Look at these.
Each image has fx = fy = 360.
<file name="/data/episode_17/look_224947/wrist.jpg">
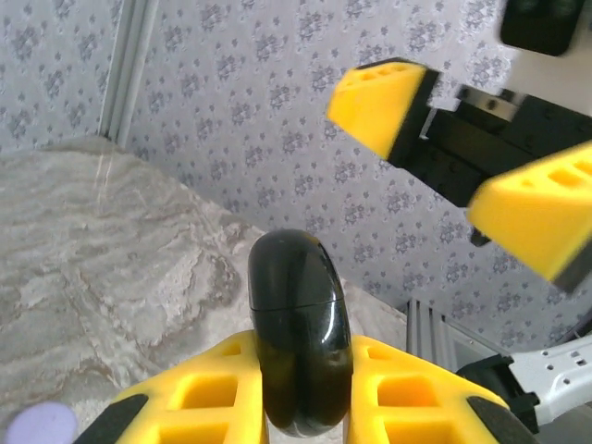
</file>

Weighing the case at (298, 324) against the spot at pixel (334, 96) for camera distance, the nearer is the case at (298, 324).
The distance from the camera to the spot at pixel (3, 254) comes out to 42.1 centimeters.
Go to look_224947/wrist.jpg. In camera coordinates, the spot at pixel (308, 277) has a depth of 7.6 centimeters.
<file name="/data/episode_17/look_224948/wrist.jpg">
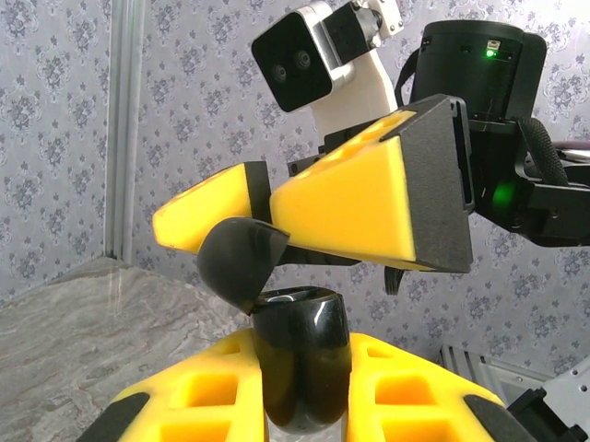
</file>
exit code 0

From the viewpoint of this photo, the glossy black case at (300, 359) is 6.9 centimeters away.
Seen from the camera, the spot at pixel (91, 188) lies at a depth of 72.3 centimeters.
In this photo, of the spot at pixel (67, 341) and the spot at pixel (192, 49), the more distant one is the spot at pixel (192, 49).
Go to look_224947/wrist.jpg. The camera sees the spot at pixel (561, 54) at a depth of 16.6 centimeters.
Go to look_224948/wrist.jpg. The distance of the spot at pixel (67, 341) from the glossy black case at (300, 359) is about 58.6 centimeters.
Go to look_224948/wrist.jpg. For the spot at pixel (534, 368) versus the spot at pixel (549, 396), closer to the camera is the spot at pixel (549, 396).
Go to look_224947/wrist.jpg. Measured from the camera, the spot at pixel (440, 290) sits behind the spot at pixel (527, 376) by 34.4 centimeters.
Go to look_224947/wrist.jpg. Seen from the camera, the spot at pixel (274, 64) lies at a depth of 65.4 centimeters.
